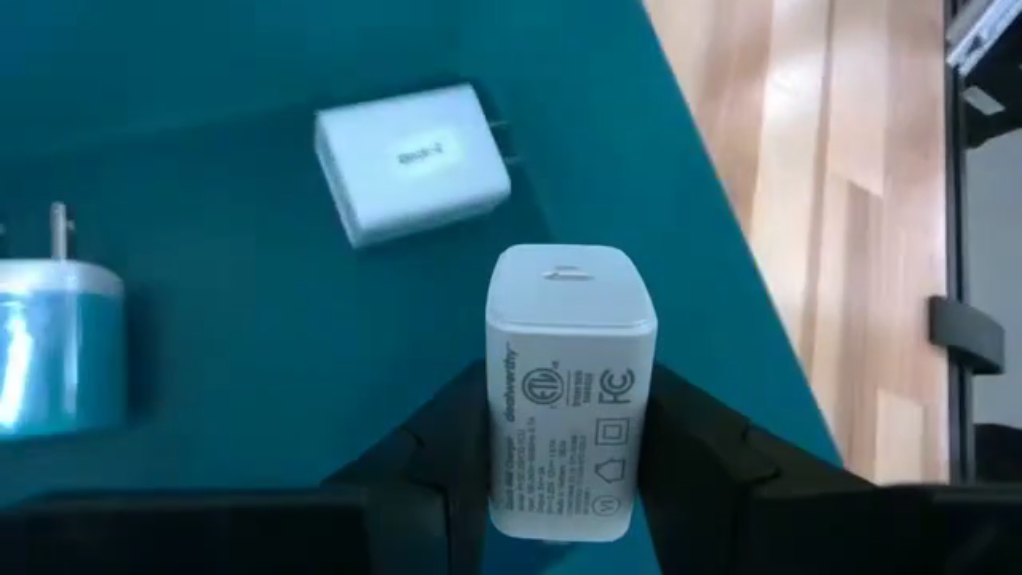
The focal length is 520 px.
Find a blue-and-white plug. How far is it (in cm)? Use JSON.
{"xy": [58, 345], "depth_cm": 10.2}
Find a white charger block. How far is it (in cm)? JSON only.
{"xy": [569, 384], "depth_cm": 7.8}
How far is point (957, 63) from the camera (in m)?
0.337
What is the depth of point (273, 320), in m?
0.145
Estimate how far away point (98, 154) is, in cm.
13.4
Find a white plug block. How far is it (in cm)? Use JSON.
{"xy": [412, 165], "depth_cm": 14.4}
